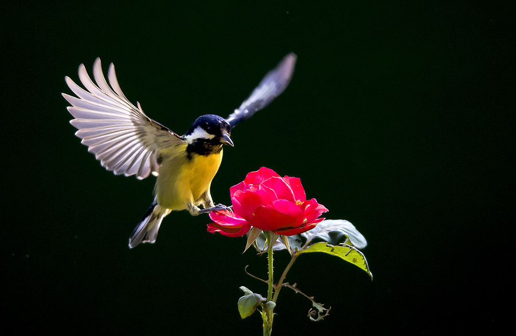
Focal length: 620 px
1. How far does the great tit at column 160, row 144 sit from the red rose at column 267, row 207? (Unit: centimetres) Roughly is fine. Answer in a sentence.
As the crow flies, the red rose at column 267, row 207 to the great tit at column 160, row 144 is 14 cm.
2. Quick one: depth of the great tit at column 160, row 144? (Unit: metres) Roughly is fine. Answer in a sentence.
The z-distance from the camera to the great tit at column 160, row 144 is 0.38 m.
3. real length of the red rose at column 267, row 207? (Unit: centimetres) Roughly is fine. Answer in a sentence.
The maximum extent of the red rose at column 267, row 207 is roughly 5 cm.
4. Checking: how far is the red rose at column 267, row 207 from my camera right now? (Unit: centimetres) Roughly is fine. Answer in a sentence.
The estimated depth of the red rose at column 267, row 207 from the camera is 26 cm.
